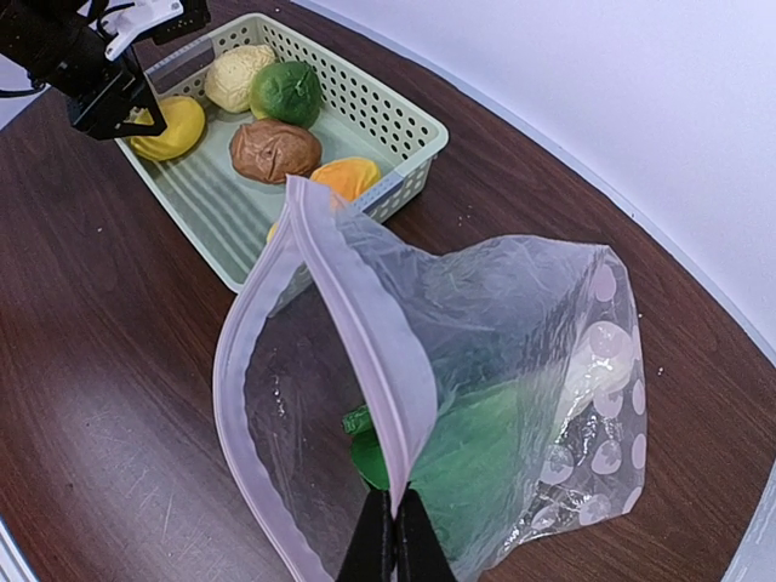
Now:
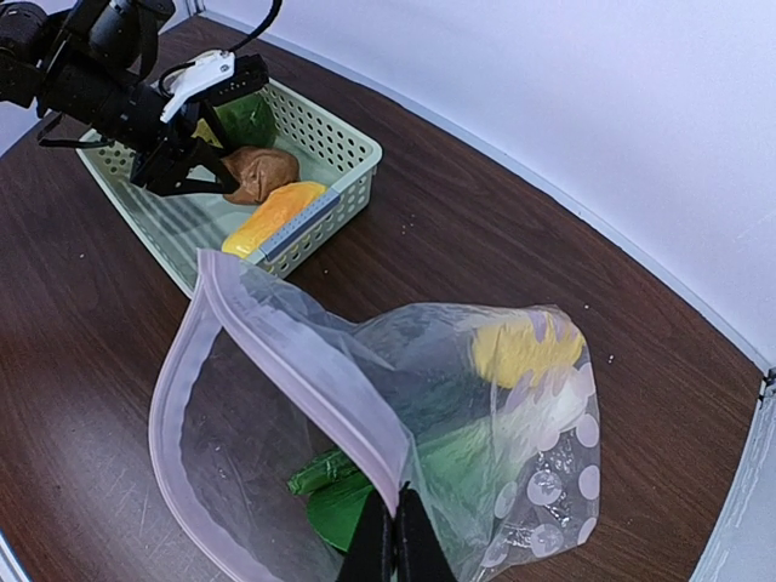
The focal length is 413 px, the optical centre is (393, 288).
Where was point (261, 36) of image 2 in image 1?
[300, 3]
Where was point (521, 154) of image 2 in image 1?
[578, 149]
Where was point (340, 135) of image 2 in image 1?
[399, 112]
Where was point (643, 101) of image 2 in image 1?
[715, 110]
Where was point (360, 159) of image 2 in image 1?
[420, 141]
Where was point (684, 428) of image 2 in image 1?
[722, 445]
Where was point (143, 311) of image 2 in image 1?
[169, 295]
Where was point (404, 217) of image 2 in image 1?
[460, 208]
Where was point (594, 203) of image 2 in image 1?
[649, 207]
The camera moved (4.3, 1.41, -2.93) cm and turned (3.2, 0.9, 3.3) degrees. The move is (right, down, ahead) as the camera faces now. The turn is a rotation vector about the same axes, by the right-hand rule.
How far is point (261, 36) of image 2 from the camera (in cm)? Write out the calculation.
Match in image 1: (300, 3)
Lens distortion: too large to triangulate
Depth ≈ 58.0 cm
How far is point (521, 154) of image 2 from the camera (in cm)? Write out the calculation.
Match in image 1: (578, 149)
Lens distortion: too large to triangulate
Depth ≈ 47.4 cm
